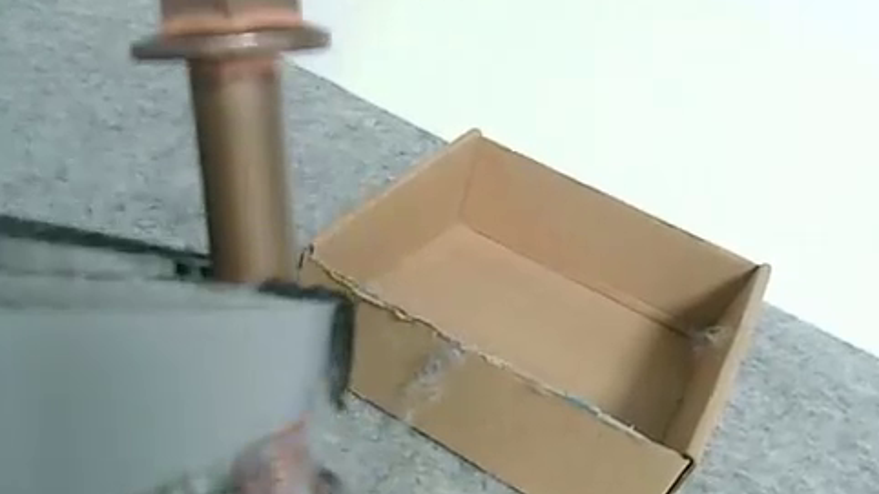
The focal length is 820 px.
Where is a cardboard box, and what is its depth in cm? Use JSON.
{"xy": [560, 334], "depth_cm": 37.1}
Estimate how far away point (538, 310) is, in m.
0.380
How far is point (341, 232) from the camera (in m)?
0.313
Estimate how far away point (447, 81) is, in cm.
48.3
